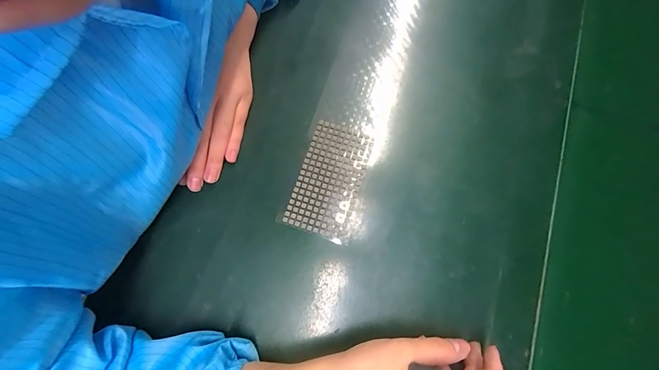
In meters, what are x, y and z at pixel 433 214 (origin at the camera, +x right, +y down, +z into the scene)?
(0.095, 0.027, 0.289)

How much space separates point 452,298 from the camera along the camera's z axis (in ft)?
0.889

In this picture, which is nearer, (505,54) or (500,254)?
(500,254)

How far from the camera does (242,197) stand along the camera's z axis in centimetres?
29.8

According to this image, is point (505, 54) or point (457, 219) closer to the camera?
point (457, 219)

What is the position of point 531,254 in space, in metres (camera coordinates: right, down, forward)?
(0.180, 0.062, 0.281)

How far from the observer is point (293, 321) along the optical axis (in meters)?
0.272

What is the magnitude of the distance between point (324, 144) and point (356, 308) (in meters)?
0.153

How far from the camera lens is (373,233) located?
28.6 centimetres

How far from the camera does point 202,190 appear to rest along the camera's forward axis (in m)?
0.299

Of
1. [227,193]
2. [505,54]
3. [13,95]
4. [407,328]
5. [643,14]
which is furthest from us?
[643,14]

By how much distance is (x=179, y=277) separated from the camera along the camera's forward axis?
0.282 metres

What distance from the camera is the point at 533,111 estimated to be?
0.317 meters

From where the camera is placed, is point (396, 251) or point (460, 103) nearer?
point (396, 251)

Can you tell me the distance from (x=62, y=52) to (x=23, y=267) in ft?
0.349

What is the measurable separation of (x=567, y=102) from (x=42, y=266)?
0.433m

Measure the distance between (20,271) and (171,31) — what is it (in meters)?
0.143

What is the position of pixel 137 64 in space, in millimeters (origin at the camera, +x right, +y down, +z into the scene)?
(-104, -65, 170)

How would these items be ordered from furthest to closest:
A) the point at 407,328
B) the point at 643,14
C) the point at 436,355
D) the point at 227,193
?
the point at 643,14 > the point at 227,193 > the point at 407,328 > the point at 436,355

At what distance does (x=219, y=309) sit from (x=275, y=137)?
0.540 ft

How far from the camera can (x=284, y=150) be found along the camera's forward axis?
30.1 cm

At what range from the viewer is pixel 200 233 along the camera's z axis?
29.1 cm

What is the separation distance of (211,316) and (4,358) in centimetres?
13.3
